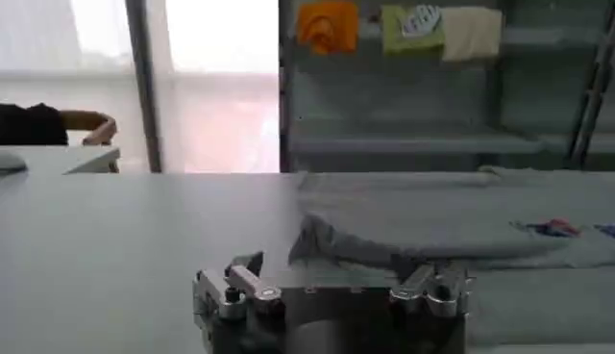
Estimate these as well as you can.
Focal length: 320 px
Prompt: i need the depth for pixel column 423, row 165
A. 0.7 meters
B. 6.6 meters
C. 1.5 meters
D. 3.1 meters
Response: C. 1.5 meters

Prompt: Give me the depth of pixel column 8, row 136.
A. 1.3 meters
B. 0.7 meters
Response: A. 1.3 meters

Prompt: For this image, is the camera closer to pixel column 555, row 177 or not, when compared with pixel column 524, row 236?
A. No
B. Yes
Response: A. No

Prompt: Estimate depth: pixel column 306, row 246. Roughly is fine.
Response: 0.3 meters

